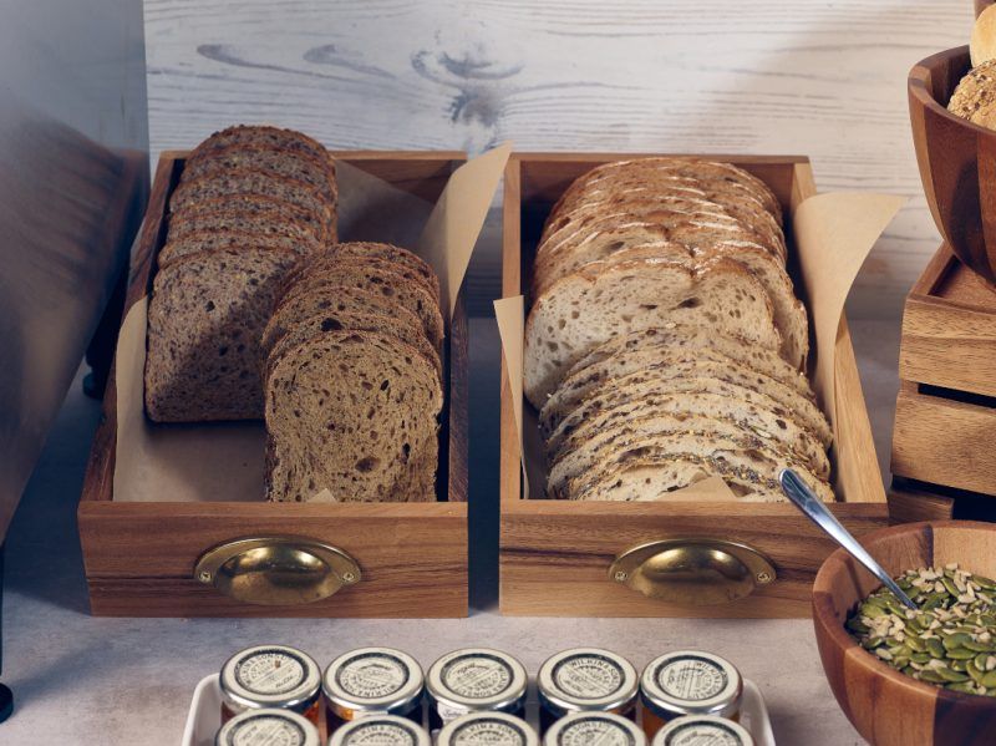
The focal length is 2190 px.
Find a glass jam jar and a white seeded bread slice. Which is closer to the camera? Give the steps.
Glass jam jar: pixel (474, 685), depth ≈ 92.3 cm
White seeded bread slice: pixel (696, 370), depth ≈ 106.0 cm
Comparison: 92.3 < 106.0
Answer: glass jam jar
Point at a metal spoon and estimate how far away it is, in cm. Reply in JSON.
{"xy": [836, 529], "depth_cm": 94.4}
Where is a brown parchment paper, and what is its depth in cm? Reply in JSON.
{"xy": [827, 294], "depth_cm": 114.6}
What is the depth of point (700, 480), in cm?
101.5
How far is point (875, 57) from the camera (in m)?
1.284
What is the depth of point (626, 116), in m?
1.312
